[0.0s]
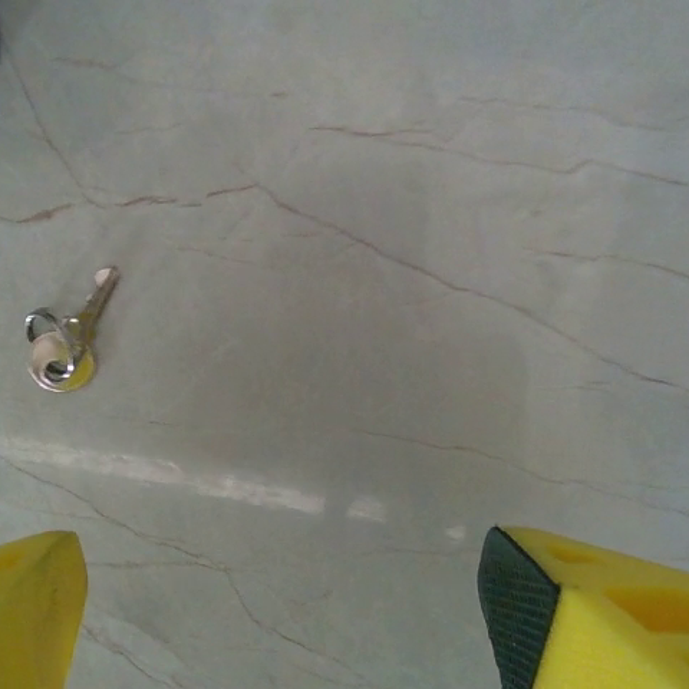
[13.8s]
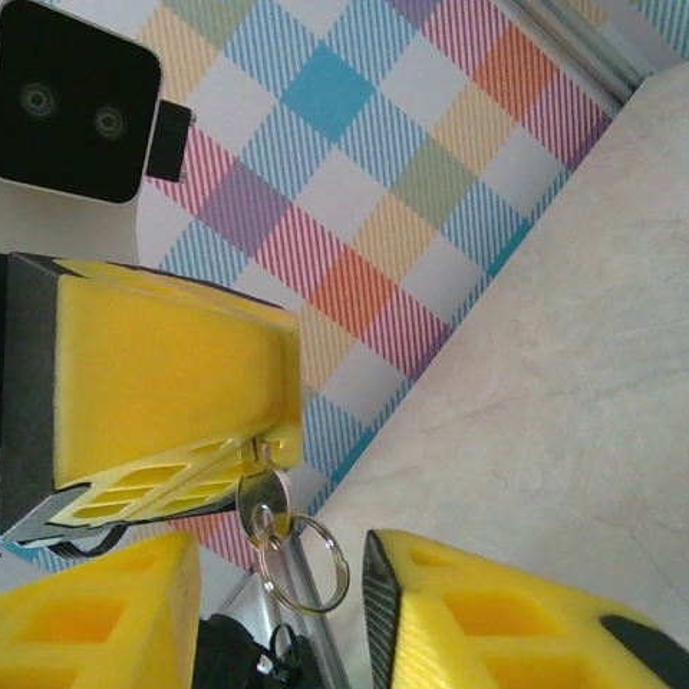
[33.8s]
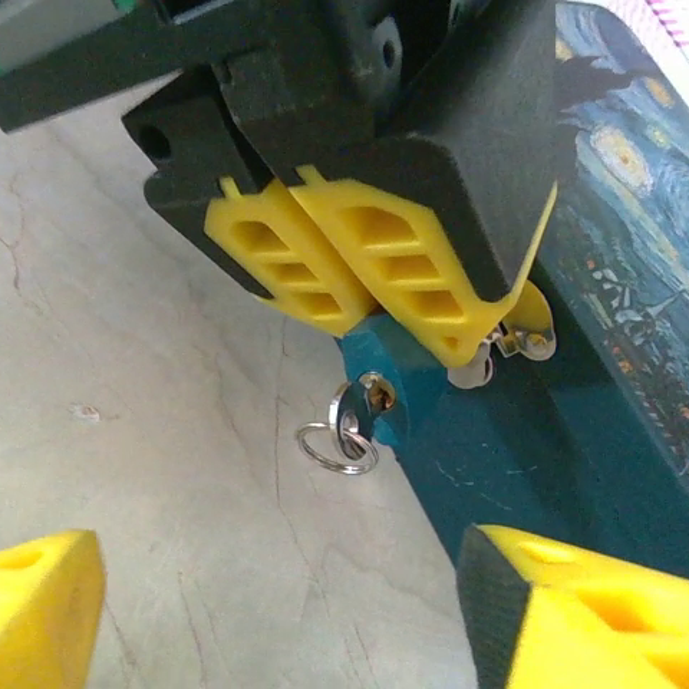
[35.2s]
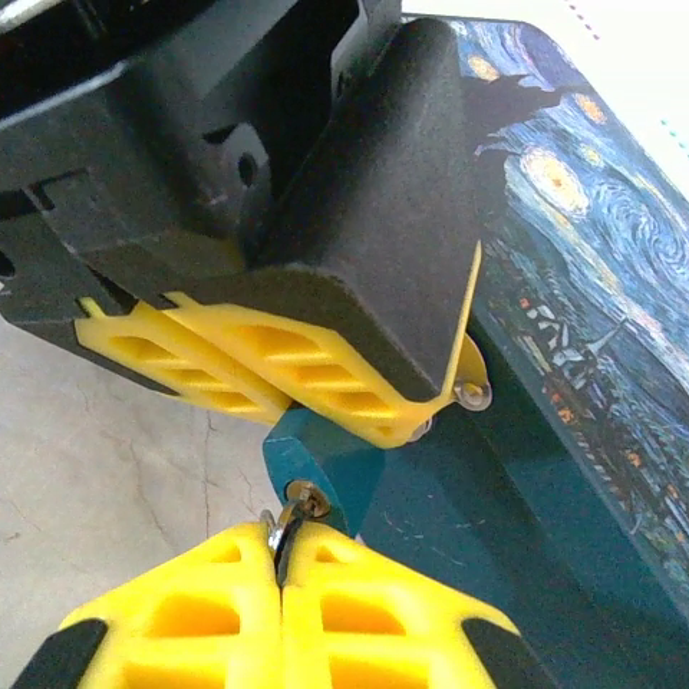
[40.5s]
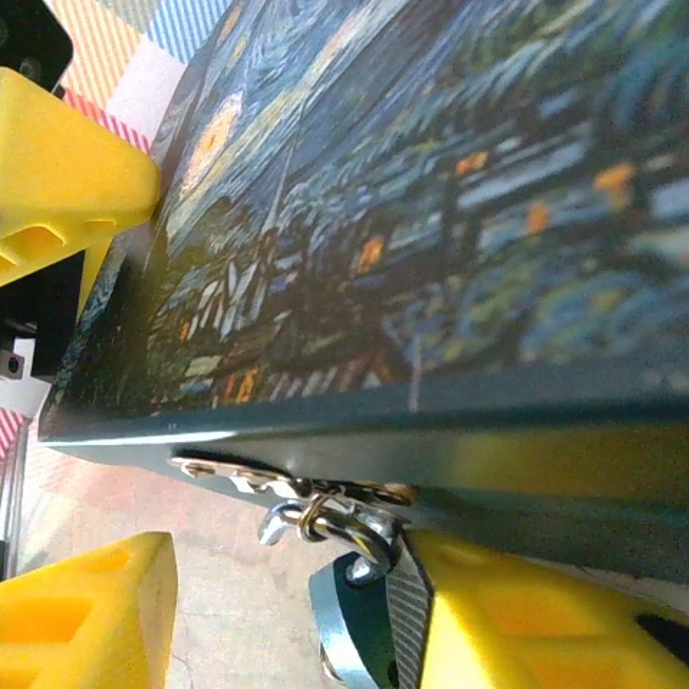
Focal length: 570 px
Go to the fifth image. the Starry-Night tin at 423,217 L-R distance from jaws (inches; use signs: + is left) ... -0.4
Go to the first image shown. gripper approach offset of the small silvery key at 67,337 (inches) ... 1.7
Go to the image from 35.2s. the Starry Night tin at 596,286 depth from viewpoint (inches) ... 5.1
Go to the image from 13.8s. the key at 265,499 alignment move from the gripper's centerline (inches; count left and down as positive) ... (0.1, 0.0)
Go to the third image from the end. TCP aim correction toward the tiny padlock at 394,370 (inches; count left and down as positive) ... (-0.9, -0.7)
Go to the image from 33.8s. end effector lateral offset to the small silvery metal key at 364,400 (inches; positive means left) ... -0.7
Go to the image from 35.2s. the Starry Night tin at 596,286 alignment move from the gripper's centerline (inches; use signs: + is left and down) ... (-2.9, -1.1)
